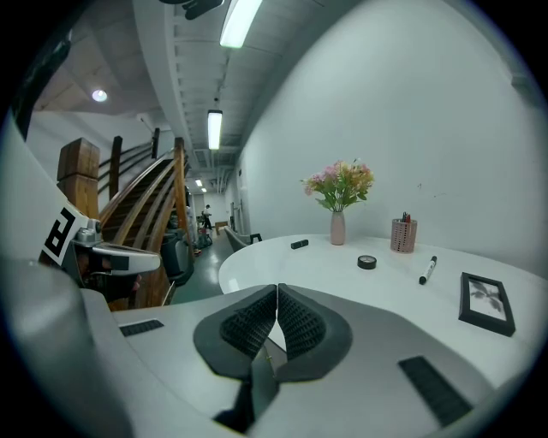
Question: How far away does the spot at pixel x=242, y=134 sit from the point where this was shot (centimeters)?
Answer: ~286.2 cm.

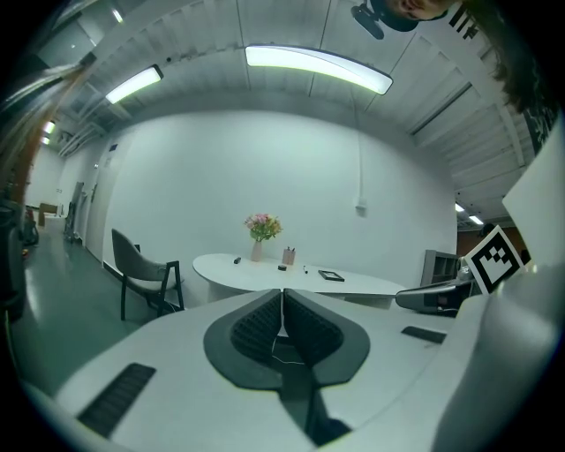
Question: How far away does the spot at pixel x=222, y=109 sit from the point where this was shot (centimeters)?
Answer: ~125.8 cm.

